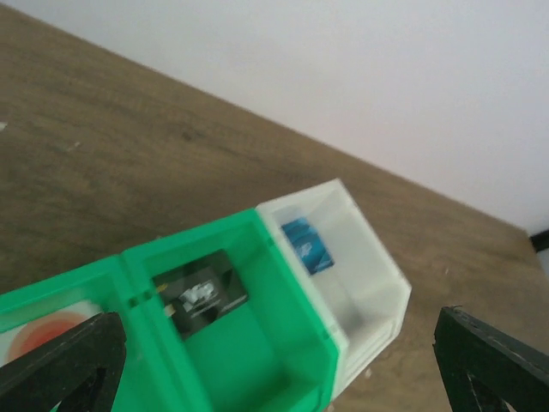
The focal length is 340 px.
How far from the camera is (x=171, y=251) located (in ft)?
0.82

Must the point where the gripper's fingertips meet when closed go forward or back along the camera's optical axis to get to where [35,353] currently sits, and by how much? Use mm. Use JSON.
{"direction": "back", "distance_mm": 27}

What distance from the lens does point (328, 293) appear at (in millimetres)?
391

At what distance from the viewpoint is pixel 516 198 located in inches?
24.97

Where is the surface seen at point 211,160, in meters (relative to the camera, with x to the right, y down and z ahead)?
(-0.081, -0.060, 0.410)

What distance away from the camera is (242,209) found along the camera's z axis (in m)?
0.40

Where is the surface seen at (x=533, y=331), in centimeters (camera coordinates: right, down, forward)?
(42.3, 20.3, 55.1)

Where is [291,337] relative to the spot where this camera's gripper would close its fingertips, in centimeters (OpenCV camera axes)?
(1.1, 8.0, 20.4)

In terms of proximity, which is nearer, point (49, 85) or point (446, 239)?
point (49, 85)

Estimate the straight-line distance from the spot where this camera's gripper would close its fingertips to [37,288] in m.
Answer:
0.18

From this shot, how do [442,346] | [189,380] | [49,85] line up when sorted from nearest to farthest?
[442,346]
[189,380]
[49,85]

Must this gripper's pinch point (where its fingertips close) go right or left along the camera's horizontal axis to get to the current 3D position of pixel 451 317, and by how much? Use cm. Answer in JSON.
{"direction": "right", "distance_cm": 4.4}

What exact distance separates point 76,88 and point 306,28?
0.27 m

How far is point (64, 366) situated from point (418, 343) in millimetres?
437

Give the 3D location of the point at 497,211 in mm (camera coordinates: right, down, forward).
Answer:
(442, 5, 672)

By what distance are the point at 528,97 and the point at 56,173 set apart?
579 millimetres

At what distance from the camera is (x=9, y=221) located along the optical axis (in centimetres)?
27.7

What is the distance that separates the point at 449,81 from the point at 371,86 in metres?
0.10

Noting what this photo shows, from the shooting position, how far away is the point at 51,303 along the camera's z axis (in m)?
0.21

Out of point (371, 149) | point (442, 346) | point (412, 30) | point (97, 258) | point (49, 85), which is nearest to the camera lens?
point (442, 346)

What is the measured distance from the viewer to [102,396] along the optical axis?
83 millimetres

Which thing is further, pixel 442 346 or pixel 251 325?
pixel 251 325

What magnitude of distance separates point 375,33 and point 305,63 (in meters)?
0.09

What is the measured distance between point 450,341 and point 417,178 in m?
0.56

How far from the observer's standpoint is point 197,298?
11.72 inches

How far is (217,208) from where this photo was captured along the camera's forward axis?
0.38 metres

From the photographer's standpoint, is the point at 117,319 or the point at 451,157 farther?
the point at 451,157
